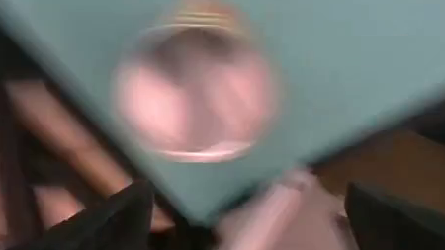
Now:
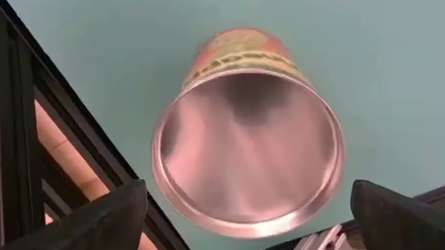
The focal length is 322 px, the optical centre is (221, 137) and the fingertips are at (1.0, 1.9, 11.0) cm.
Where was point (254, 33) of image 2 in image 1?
[201, 0]
